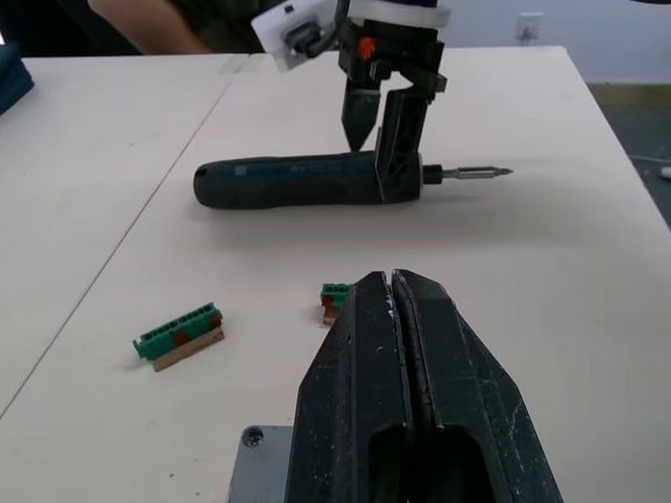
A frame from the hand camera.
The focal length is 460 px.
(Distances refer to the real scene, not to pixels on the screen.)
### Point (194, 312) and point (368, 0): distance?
around 18.4 centimeters

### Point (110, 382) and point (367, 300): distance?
around 20.6 centimeters

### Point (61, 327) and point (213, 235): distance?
around 10.6 centimeters

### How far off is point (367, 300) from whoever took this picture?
around 7.9 centimeters

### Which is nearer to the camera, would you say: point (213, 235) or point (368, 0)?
point (368, 0)

